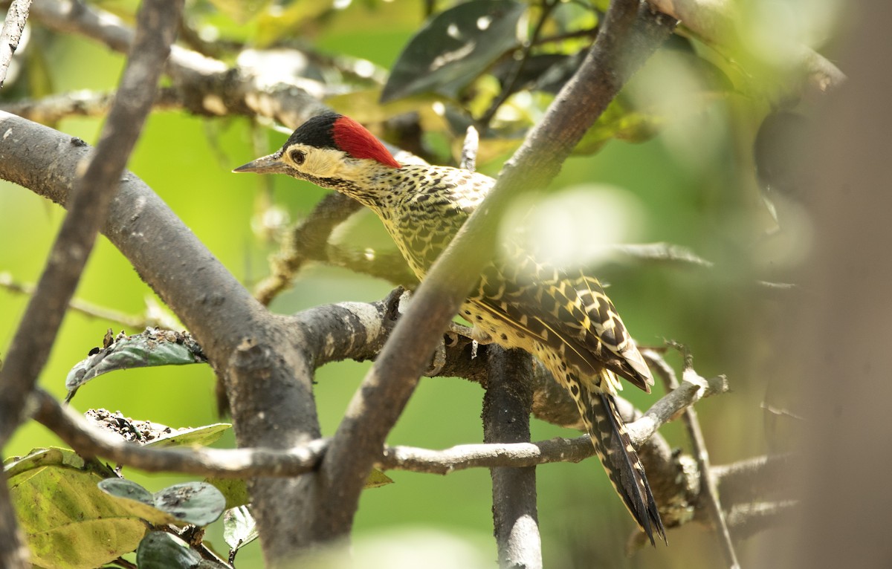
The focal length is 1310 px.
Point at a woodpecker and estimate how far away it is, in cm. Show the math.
Location: (500, 287)
Edges: (311, 119), (664, 530)
Span in the image = √((664 − 311)² + (530 − 119)²) = 542 px
Real span ≈ 25.8 cm
Depth = focal length × real span ÷ span in the image = 1310 × 25.8 ÷ 542 = 62.4 cm
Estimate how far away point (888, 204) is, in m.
0.282
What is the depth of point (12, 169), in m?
0.538
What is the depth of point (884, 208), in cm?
28.2
